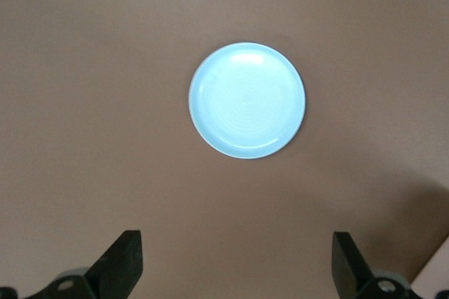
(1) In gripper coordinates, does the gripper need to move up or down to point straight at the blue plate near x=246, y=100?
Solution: up
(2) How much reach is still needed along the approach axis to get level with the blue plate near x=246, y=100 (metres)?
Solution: 0.379 m
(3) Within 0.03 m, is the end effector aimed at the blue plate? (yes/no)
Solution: no
